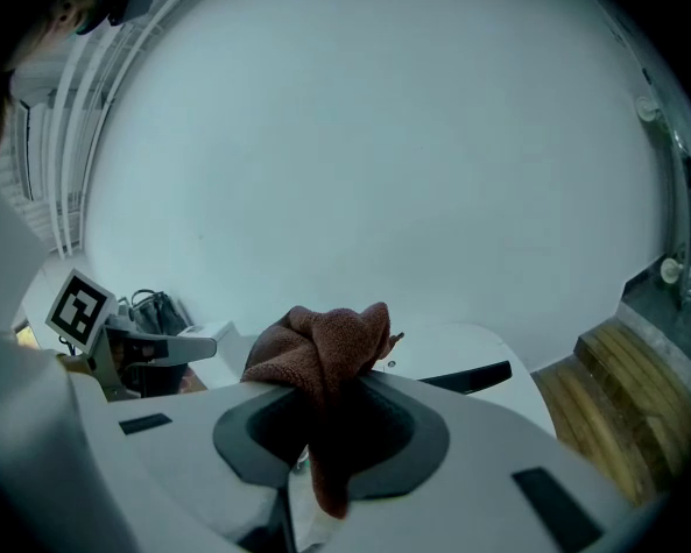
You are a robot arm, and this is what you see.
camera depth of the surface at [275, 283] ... 57.4 cm.
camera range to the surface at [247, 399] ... 5.7 cm.
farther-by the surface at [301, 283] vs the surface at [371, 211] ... 11.6 cm.
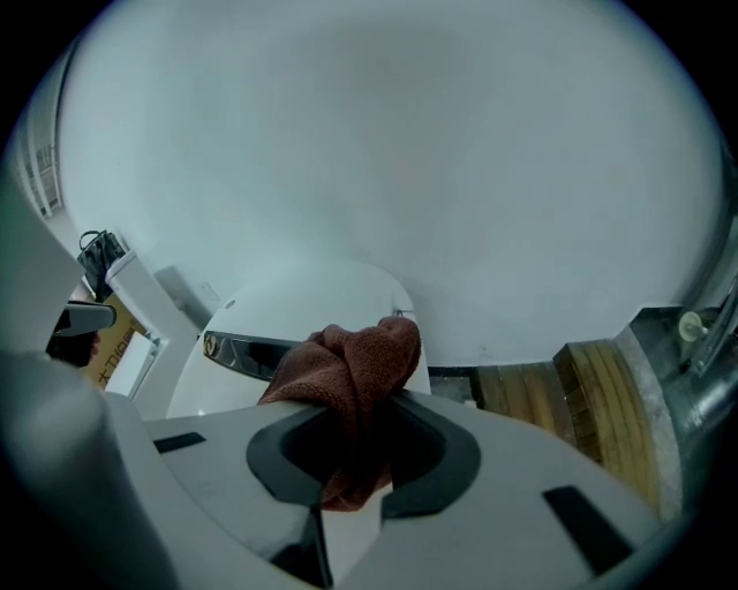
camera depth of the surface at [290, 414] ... 6.5 cm.
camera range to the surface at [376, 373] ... 9.2 cm.
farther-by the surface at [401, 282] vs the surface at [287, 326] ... 14.1 cm.
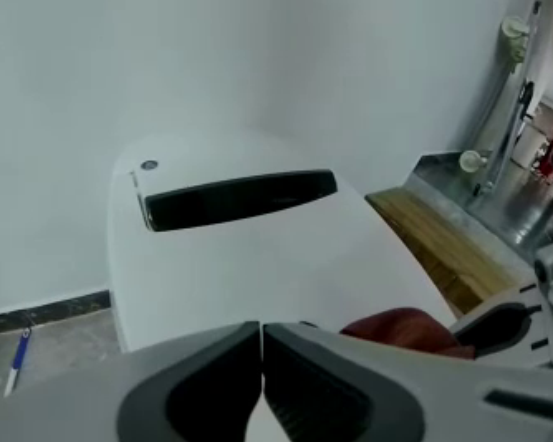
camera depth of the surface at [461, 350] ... 15.2 cm.
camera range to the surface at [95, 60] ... 27.1 cm.
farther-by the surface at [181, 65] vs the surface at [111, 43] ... 8.1 cm.
